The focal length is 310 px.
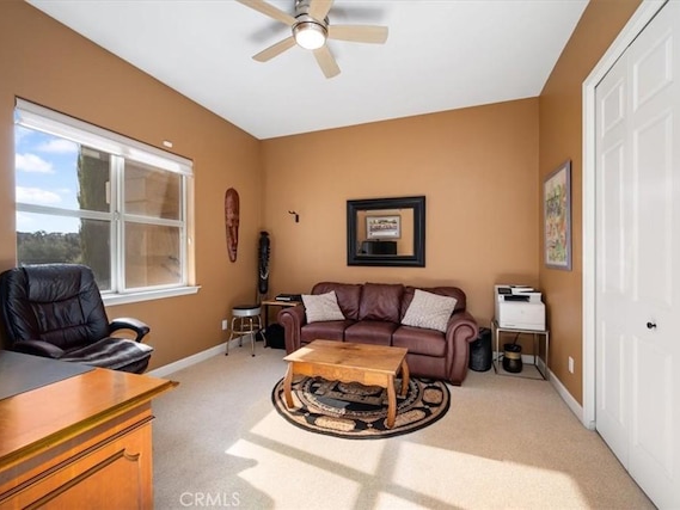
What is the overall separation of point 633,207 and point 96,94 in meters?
3.97

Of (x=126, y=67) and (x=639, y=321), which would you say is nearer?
(x=639, y=321)

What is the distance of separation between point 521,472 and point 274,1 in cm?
341

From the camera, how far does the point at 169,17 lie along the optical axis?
2.37 m

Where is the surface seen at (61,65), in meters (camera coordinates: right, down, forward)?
(-2.14, -1.46, 2.48)

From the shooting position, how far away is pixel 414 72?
302 cm

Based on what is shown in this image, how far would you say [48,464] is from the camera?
0.74 meters

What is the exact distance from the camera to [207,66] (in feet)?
9.84

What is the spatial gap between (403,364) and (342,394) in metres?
0.61

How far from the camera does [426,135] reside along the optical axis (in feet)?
12.9

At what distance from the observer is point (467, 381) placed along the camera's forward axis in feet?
9.96

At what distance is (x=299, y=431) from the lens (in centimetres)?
221

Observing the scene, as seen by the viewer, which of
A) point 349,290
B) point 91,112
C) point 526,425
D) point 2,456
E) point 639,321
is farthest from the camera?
point 349,290

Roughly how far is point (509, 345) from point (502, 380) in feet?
1.49

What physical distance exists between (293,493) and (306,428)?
0.60 m

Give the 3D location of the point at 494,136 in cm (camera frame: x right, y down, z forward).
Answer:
(182, -139, 364)

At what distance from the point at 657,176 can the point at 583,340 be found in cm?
126

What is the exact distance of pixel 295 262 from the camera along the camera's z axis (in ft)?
15.2

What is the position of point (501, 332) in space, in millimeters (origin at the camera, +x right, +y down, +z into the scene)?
(1906, 916, 3635)

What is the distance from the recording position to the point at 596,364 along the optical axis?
2126 mm

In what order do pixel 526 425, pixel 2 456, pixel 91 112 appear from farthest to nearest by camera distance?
pixel 91 112, pixel 526 425, pixel 2 456

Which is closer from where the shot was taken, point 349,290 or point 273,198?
point 349,290

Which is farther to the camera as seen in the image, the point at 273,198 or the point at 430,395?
the point at 273,198
